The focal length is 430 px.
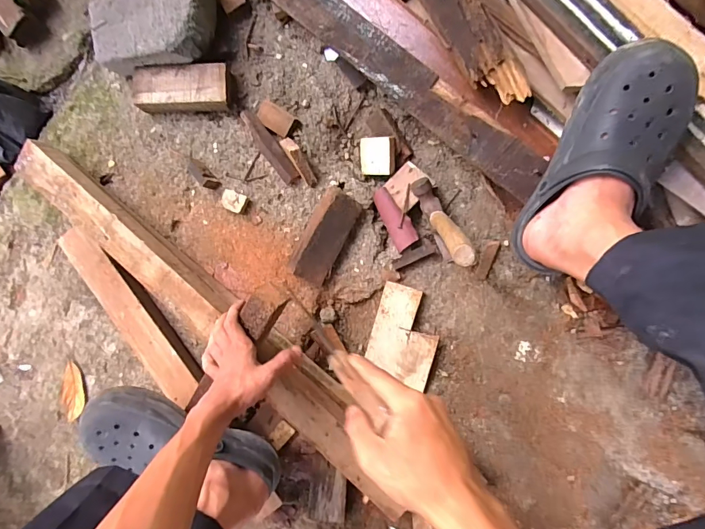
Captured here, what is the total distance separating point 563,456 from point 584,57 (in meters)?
0.55

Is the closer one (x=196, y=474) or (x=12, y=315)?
(x=196, y=474)

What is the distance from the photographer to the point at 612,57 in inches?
19.65

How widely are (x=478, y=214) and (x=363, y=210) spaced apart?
0.579 ft

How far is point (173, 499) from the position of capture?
0.35 m

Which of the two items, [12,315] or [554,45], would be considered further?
[12,315]

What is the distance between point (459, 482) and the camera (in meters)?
0.30

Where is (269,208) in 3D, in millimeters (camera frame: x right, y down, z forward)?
(-141, -93, 706)

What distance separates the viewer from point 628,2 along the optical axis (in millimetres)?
585

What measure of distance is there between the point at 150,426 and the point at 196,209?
0.36 m

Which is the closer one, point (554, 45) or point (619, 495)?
point (554, 45)

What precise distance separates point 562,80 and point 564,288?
11.17 inches

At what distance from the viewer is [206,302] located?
24.80 inches

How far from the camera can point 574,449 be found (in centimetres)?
64.9

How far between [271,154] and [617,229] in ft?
1.61

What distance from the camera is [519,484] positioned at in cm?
65.8

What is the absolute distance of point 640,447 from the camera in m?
0.63

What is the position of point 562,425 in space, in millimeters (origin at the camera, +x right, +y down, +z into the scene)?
(309, 241, 650)

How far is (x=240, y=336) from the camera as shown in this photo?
0.54 m

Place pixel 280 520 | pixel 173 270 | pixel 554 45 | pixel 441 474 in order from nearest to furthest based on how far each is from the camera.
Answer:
1. pixel 441 474
2. pixel 554 45
3. pixel 173 270
4. pixel 280 520

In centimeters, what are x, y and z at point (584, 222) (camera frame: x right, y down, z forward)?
(24.7, -4.5, 47.9)

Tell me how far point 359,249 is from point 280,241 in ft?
0.43

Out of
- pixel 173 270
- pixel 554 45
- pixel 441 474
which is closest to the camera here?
pixel 441 474
